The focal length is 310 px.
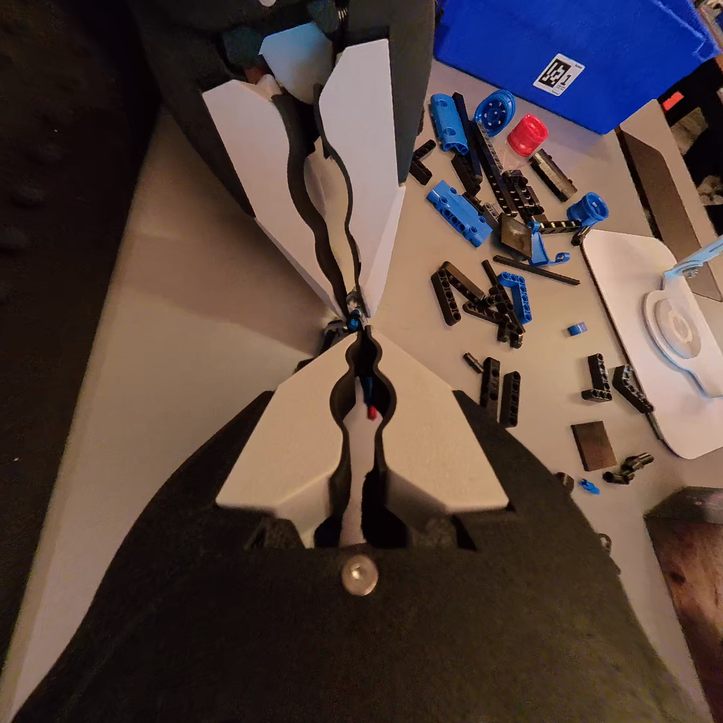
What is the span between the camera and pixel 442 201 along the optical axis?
0.764 ft

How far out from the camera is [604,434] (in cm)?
22.8

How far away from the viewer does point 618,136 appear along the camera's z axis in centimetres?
42.8

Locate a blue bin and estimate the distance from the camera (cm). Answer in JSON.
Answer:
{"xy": [571, 47], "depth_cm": 29.7}

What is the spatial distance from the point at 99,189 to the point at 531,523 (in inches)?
7.98

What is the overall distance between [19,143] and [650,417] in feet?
1.397

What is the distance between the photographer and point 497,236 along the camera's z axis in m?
0.256

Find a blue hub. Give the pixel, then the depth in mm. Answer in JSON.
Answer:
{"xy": [494, 113], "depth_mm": 286}

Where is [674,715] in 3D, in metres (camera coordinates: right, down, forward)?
(0.040, 0.046, 0.039)

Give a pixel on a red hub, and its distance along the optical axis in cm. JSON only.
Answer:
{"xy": [527, 134], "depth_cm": 29.5}

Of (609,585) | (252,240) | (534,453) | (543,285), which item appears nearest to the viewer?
(609,585)

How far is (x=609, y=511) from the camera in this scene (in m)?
0.211

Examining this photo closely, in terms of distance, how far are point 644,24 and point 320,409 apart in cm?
46.3

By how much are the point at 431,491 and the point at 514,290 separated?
22.0 centimetres

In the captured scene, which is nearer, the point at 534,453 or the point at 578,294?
the point at 534,453

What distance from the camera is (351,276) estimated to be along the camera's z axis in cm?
19.3

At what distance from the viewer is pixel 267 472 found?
70 millimetres

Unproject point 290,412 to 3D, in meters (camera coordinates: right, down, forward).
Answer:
(-0.020, 0.014, 0.086)

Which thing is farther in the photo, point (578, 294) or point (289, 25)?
point (578, 294)

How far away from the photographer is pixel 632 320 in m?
0.287
